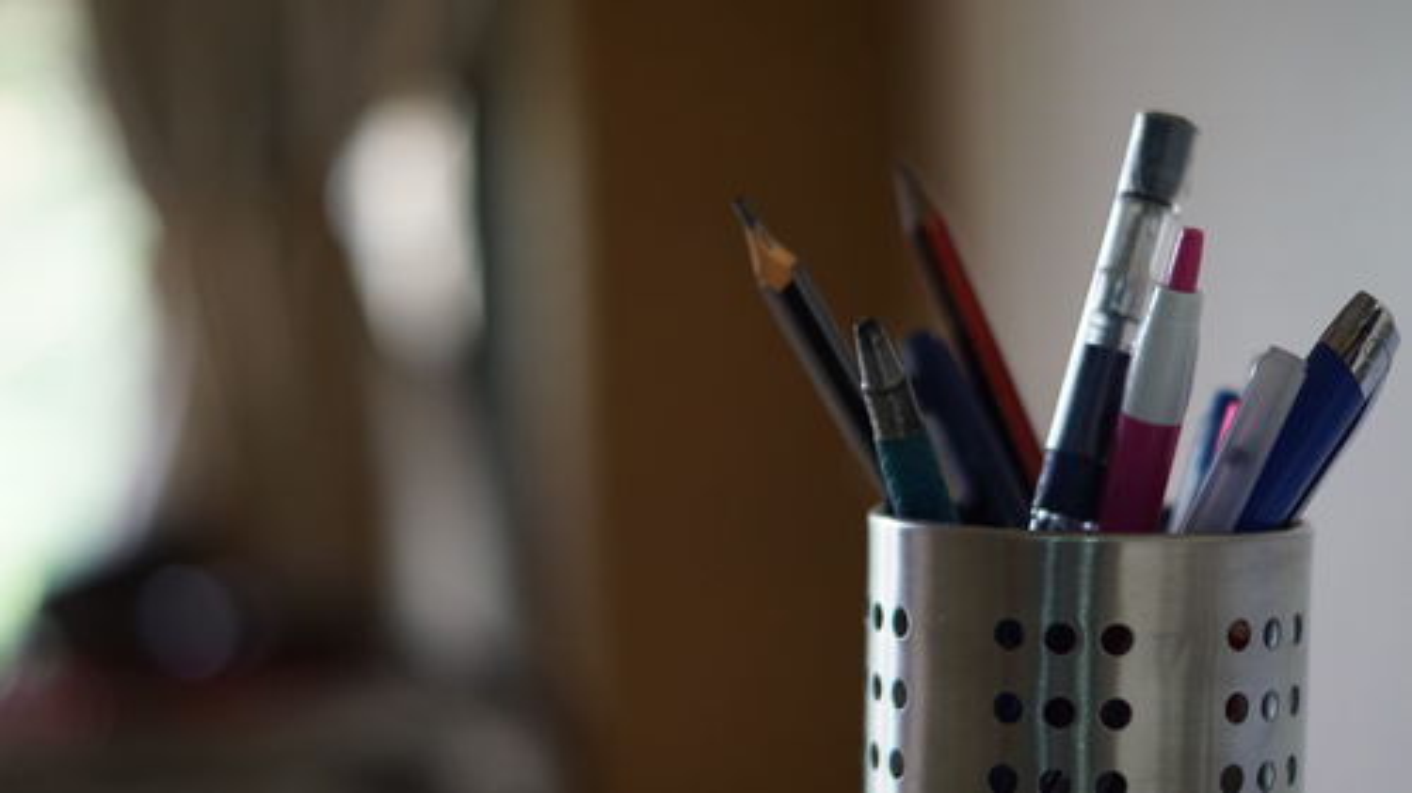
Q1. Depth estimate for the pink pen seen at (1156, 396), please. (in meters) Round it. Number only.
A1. 0.52

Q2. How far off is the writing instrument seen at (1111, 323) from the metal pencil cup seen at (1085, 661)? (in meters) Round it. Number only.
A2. 0.07

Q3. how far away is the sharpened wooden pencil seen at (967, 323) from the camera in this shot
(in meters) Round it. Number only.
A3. 0.58

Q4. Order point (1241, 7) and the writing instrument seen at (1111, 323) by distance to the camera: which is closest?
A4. writing instrument seen at (1111, 323)

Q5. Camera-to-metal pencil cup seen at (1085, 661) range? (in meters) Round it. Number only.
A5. 0.50

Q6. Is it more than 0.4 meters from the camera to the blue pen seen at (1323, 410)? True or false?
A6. True

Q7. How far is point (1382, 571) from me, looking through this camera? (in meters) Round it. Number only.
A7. 0.63

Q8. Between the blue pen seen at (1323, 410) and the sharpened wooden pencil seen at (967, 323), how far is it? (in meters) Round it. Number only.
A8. 0.09

